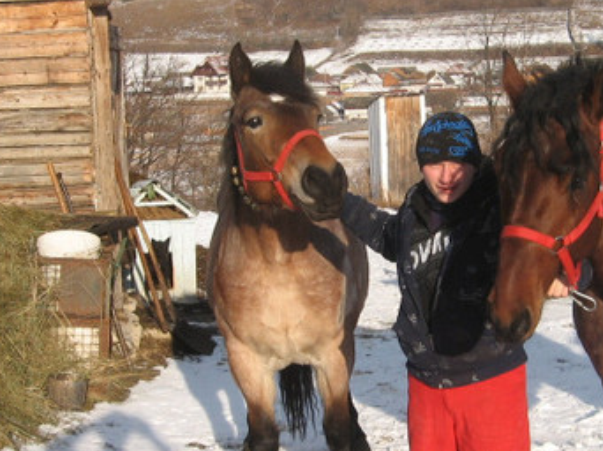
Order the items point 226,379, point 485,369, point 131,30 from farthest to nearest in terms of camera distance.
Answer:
point 131,30
point 226,379
point 485,369

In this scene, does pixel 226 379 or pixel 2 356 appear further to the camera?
pixel 226 379

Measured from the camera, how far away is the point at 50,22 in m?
9.20

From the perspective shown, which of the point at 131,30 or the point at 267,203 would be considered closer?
the point at 267,203

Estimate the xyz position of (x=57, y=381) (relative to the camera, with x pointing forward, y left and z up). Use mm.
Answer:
(6570, 1656, -1074)

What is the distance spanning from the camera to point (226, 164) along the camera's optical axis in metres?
4.24

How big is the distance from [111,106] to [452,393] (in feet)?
22.9

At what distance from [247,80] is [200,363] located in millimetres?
4397

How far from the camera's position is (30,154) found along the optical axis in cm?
929

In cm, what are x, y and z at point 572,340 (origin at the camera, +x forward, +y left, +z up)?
(824, -247, -105)

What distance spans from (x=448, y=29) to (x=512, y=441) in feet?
248

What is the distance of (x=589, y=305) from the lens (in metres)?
3.08

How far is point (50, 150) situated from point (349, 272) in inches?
216

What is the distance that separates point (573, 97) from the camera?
271cm

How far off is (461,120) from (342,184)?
0.66 meters

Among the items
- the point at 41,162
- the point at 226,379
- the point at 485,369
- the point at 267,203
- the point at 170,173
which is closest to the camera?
the point at 485,369

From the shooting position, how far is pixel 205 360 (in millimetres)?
8240

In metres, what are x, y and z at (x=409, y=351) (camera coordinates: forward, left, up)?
(3.20, -0.38, -0.44)

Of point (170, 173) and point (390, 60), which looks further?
point (390, 60)

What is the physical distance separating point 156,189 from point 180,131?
8656 millimetres

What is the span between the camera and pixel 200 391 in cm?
713

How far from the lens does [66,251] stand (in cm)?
733

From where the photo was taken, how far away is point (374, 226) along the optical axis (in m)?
3.46
